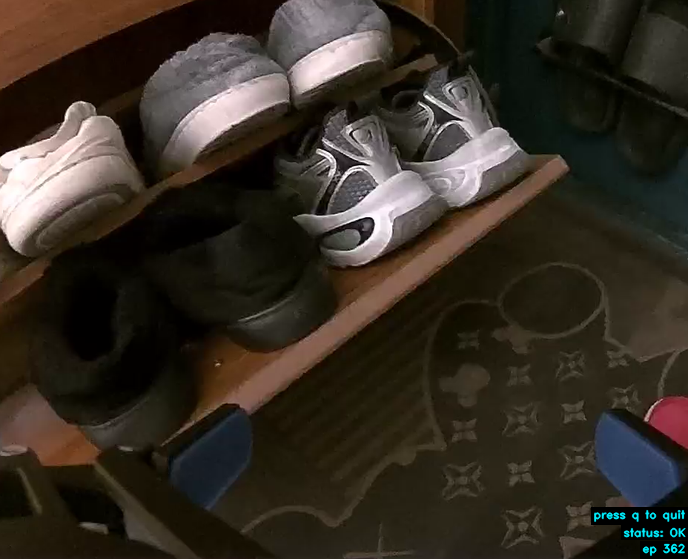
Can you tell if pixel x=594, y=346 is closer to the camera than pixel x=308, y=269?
No

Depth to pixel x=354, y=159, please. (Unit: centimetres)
About 38.1 centimeters

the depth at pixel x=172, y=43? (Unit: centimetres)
About 56.2 centimeters

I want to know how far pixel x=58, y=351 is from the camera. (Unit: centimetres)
About 29.7 centimeters

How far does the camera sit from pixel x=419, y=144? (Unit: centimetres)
About 42.5 centimeters

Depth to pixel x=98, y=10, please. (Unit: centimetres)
About 30.5 centimeters

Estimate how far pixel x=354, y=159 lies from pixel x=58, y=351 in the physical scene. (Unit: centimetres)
About 23.4 centimeters

